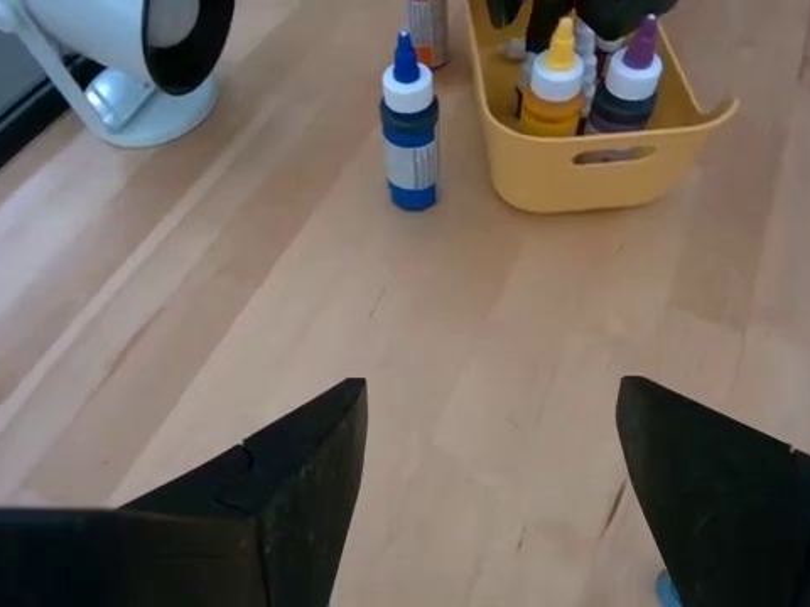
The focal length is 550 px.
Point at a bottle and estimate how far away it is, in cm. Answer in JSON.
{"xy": [410, 102], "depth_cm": 29.5}
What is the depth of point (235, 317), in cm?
33.3
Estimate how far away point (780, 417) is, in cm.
29.2
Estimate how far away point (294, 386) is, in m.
0.31
